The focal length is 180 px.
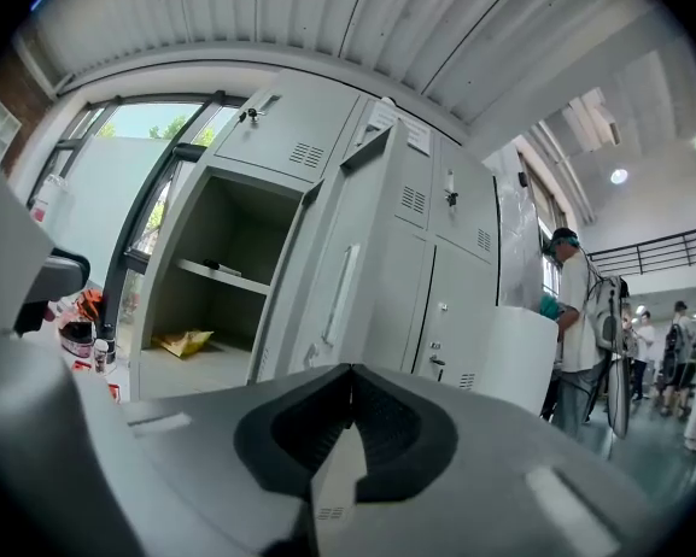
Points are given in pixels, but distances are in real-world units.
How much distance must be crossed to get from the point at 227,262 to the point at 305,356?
649 mm

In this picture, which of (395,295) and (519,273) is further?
(519,273)

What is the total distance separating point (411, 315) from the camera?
0.39 metres

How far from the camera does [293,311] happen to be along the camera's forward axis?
0.690ft

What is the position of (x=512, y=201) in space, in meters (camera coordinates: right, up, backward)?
(0.734, 0.344, -0.610)

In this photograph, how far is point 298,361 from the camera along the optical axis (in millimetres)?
191

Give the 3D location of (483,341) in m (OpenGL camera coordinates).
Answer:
(0.401, -0.191, -0.451)

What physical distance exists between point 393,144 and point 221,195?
0.49 m

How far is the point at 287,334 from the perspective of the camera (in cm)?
20.5

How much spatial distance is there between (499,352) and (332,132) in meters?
0.81

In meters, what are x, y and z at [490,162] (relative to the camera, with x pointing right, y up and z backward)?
(1.398, 1.151, -1.328)

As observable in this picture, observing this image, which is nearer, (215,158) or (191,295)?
(215,158)

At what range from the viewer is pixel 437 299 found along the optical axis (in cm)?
41.5

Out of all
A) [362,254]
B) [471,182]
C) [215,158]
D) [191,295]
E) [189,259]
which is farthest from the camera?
[471,182]

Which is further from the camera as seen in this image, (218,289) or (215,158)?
(218,289)

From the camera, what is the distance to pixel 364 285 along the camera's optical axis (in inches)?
5.07

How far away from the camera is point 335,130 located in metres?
0.40

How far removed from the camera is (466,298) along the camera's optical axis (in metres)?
0.45

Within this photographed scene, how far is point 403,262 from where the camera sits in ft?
1.31

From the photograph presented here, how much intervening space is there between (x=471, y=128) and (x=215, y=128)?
208.9cm

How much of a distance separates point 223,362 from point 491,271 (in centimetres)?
80.0

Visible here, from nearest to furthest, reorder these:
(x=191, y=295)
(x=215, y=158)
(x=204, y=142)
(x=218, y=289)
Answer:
(x=215, y=158), (x=191, y=295), (x=218, y=289), (x=204, y=142)

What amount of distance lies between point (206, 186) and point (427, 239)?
546 millimetres
